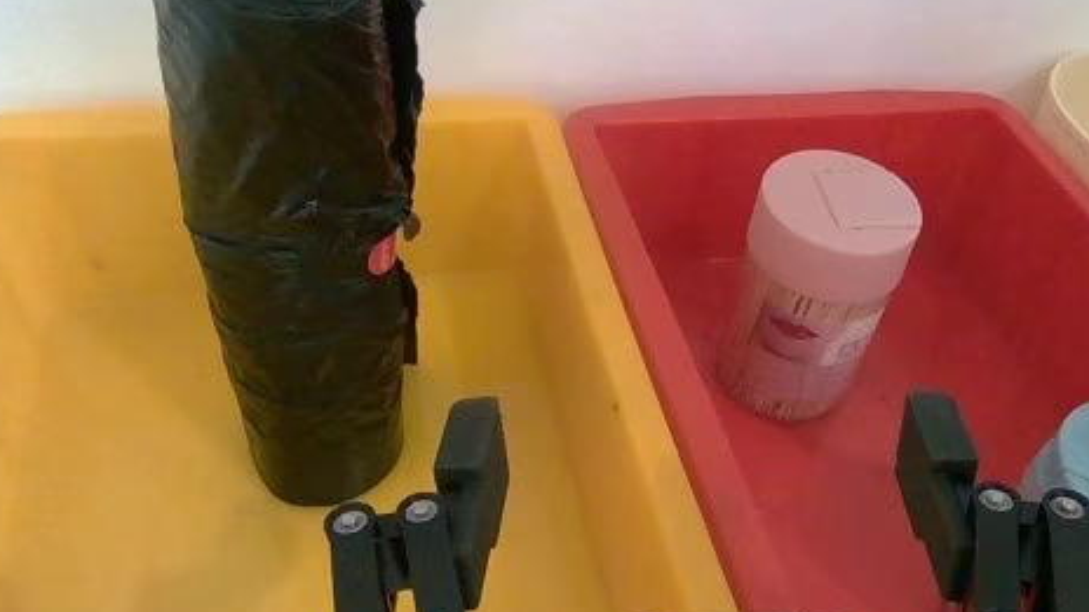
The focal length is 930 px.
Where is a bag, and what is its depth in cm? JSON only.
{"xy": [280, 205], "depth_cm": 19.6}
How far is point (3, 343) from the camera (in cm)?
26.3
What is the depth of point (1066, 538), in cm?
14.4
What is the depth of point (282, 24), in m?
0.166
